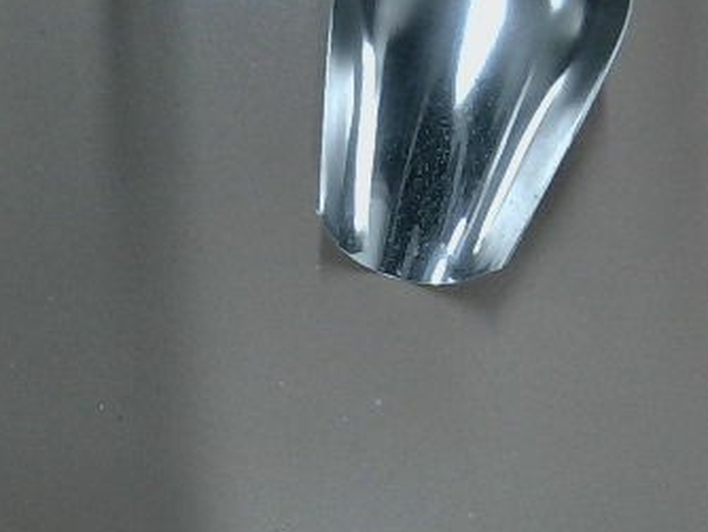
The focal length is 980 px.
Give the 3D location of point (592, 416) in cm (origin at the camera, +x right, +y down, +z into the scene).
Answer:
(8.7, 5.5, 35.7)

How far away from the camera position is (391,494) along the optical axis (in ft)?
1.159

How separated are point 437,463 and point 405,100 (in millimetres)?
130

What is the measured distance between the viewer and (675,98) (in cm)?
36.5

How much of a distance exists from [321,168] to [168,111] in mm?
61

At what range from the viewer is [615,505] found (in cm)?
35.6

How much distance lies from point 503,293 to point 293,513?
11.1 cm

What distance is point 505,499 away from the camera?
0.355 metres

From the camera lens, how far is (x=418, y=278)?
0.348 metres

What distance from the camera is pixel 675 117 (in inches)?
14.35

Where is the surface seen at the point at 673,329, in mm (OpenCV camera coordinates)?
(116, 23, 360)

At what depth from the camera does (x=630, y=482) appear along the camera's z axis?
356 millimetres

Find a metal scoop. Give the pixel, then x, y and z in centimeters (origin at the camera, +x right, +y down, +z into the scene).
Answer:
(469, 62), at (3.9, -6.9, 34.1)

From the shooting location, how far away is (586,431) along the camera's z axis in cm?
35.7

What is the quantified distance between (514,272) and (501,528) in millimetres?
94
